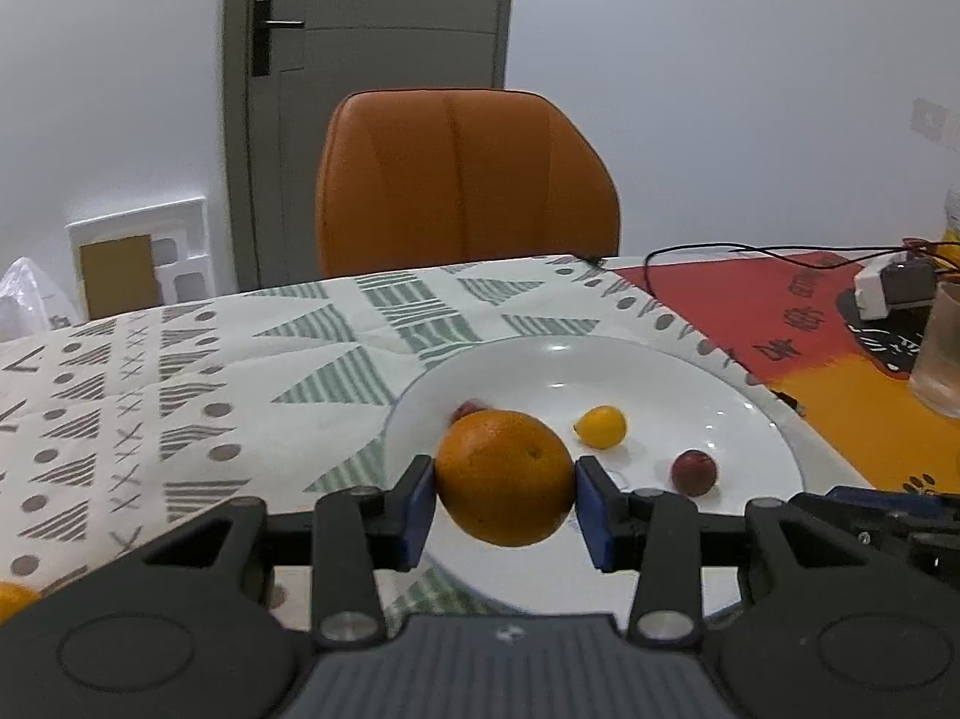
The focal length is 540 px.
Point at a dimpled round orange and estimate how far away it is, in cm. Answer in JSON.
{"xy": [504, 478], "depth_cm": 12.7}
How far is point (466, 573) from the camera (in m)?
0.19
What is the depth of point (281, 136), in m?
1.43
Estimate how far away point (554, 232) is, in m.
0.84
